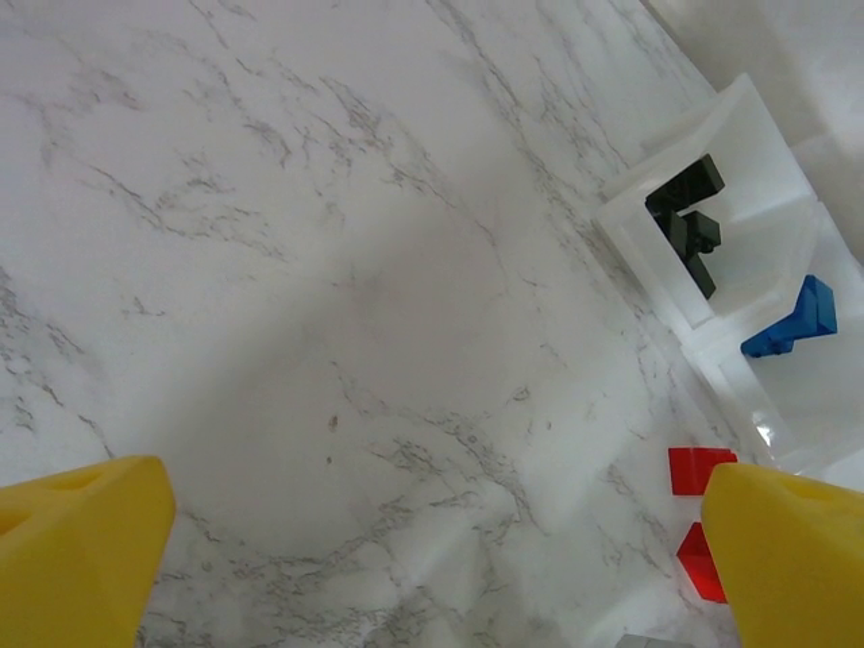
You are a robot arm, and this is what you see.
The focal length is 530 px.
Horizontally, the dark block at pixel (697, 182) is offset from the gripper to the right.
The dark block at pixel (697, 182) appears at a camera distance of 43.1 cm.
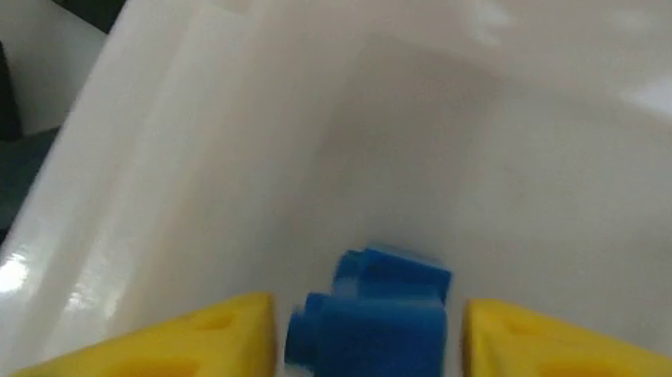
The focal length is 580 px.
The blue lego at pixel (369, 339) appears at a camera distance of 8.1 cm.
